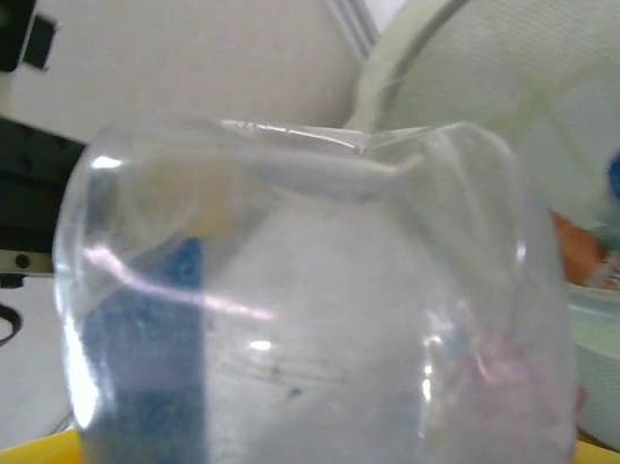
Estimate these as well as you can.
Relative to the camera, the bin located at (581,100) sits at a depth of 0.320 meters.
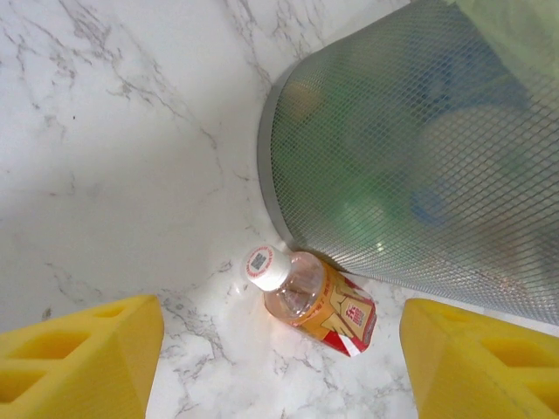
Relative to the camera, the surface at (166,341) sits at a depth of 0.230 meters.
